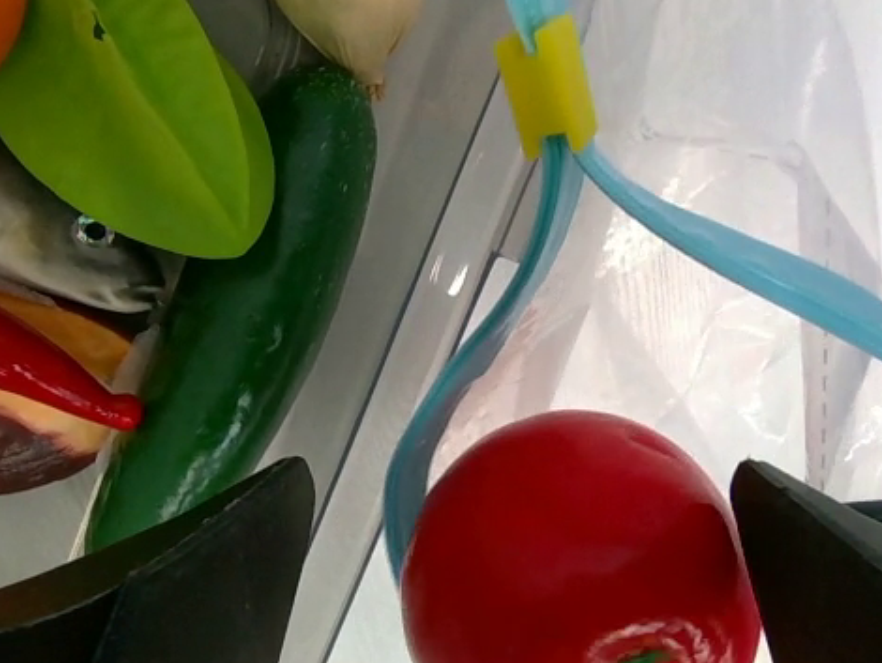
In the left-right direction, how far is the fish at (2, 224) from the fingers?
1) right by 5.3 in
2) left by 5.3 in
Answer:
2
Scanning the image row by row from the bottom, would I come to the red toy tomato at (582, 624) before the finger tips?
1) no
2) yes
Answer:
2
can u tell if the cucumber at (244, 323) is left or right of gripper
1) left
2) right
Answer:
1
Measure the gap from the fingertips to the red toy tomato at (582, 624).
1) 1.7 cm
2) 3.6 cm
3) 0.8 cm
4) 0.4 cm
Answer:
2
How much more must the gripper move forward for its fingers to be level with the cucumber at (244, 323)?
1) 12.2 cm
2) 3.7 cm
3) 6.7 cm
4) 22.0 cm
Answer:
3
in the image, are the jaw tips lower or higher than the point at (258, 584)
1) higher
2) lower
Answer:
1
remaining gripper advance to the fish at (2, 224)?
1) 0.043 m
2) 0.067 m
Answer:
2
